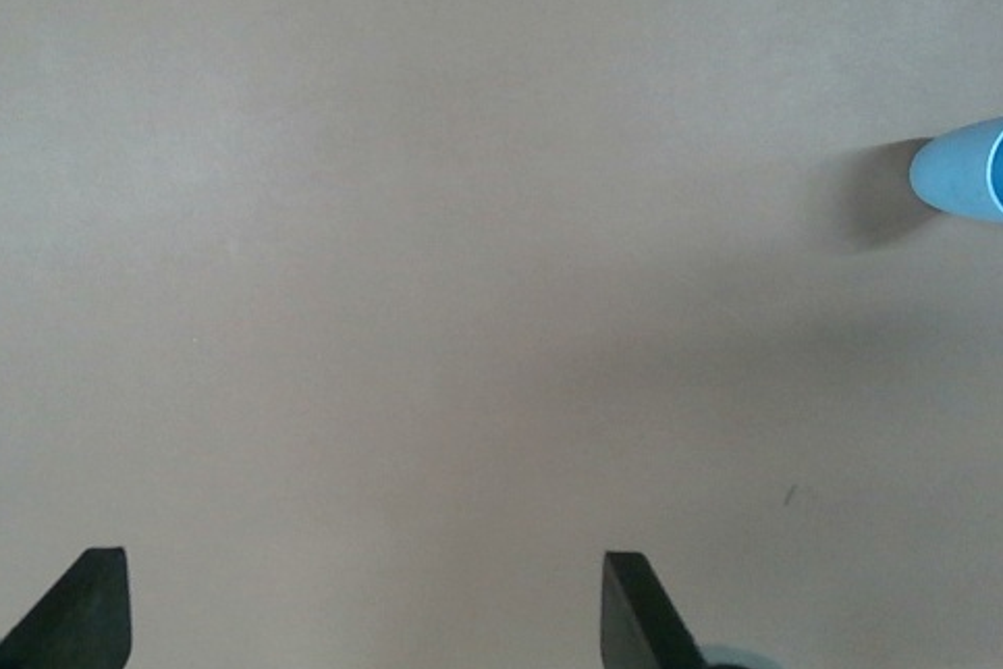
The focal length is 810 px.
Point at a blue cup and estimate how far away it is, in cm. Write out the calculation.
Position in the image: (983, 177)
Edge pixels: (991, 121), (991, 221)
Size in the image = 221 - 121 = 100 px
Real size ≈ 6.8 cm
Distance from the camera = focal length * real size / size in the image = 810 * 6.8 / 100 = 55.1 cm
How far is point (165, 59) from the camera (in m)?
0.611
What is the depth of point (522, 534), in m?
0.666
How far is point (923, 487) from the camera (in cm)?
66.3
